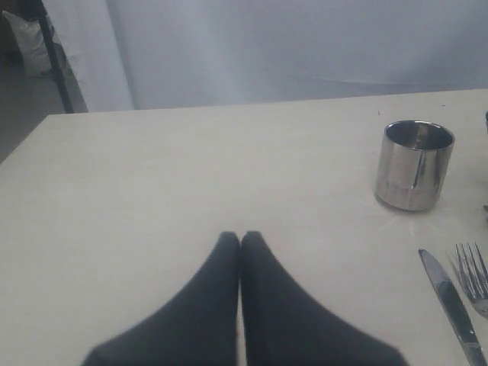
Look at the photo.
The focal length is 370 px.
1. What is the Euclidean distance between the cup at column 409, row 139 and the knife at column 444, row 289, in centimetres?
Around 17.2 centimetres.
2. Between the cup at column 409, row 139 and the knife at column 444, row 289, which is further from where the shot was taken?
The cup.
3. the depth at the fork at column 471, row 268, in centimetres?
Around 33.6 centimetres.
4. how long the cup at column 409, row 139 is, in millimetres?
Around 100 millimetres.
